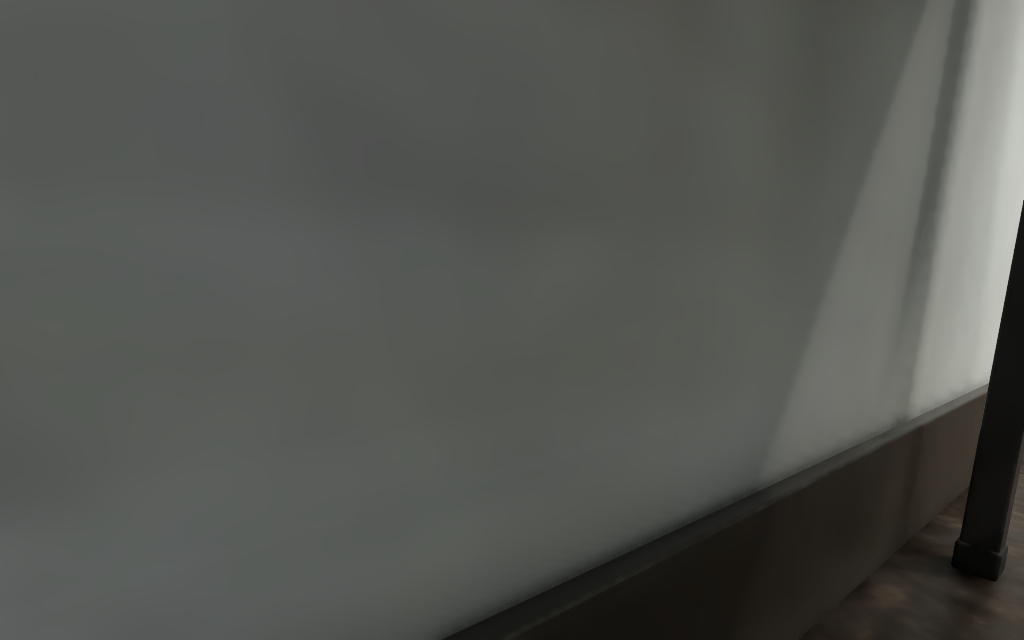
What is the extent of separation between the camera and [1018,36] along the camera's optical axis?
22.96 inches

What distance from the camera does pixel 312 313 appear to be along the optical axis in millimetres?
151

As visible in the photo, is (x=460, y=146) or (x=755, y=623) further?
(x=755, y=623)

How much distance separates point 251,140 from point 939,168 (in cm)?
49.9

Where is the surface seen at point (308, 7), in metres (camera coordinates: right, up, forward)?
(-0.042, 0.065, 0.140)

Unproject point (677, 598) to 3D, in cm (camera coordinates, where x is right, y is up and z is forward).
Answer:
(6.7, -11.2, 27.3)

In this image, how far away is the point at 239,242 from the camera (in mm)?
137

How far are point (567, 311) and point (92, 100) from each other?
0.137 m

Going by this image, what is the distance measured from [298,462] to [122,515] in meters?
0.036

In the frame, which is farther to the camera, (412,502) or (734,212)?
(734,212)

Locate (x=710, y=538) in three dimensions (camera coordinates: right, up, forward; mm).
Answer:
(84, -92, 285)

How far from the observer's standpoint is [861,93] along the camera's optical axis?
0.356 m

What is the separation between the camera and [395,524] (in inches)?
7.01

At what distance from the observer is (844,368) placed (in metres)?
0.405

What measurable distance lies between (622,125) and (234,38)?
126mm

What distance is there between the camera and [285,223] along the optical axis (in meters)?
0.143

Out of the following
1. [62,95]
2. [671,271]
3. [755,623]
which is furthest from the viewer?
[755,623]

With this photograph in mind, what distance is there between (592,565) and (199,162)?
0.190 m

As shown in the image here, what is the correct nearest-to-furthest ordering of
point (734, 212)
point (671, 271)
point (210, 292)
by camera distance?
point (210, 292) → point (671, 271) → point (734, 212)

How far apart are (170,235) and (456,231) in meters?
0.070

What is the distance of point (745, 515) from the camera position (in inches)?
12.14

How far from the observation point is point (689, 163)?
0.250m

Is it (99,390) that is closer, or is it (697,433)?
(99,390)
